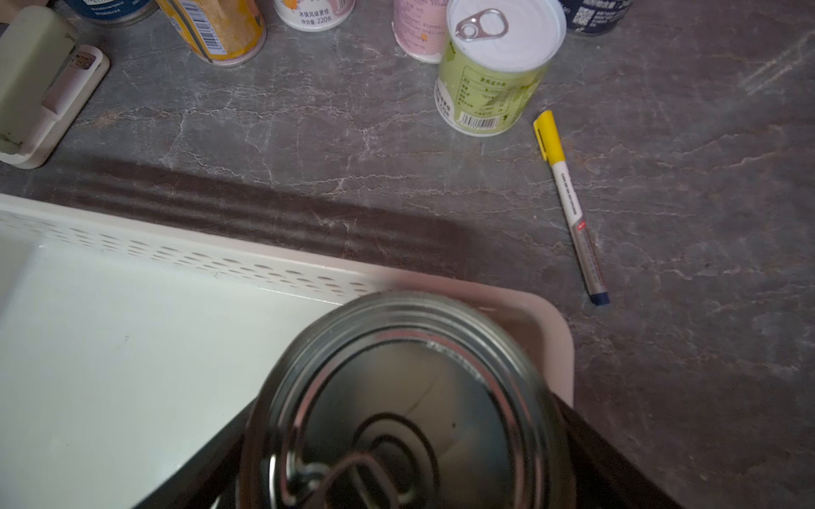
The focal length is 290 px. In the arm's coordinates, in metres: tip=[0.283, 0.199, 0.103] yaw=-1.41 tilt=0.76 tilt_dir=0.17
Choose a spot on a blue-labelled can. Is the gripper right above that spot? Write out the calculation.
Blue-labelled can: pixel (406, 397)
Spot straight below the gripper: (404, 412)
Offset right in the image ≈ 0.000 m
Offset up in the image ≈ 0.007 m
Image right, in the arm's axes = (cos(yaw), sin(yaw)) = (cos(-1.41), sin(-1.41)) = (0.160, -0.987)
Image up, in the arm's axes = (-sin(yaw), cos(yaw)) = (0.987, 0.160)
Move = offset right × image right + offset up × image up = 0.000 × (0.160, -0.987) + 0.007 × (0.987, 0.160) = (0.007, 0.001) m
Target = tip + move = (0.283, 0.199) + (0.007, 0.001) = (0.290, 0.200) m
Length of the move = √(0.007² + 0.001²) = 0.007 m
Lined up (within 0.02 m)? 0.007 < 0.02, so yes
